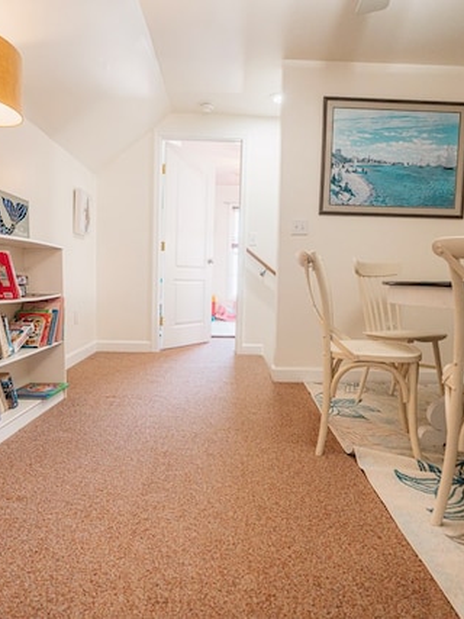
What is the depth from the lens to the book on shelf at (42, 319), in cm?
218.9
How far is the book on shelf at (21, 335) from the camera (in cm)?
196.1
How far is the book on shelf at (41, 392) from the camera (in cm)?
212.8
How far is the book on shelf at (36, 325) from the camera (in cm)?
207.0
